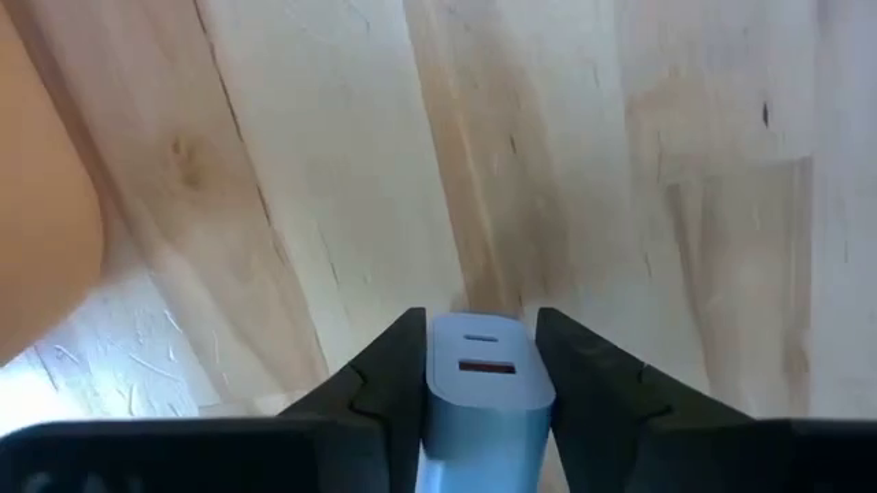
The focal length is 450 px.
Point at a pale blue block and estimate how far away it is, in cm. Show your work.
Position in the image: (478, 397)
Edge pixels: (427, 401), (550, 409)
Size in pixels = √((550 − 427)² + (409 − 401)²) = 123 px
True size ≈ 2.3 cm
Depth = focal length × true size / size in pixels = 450 × 2.3 / 123 = 8.4 cm
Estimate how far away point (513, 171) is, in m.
0.116
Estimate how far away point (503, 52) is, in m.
0.108
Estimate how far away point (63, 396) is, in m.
0.132
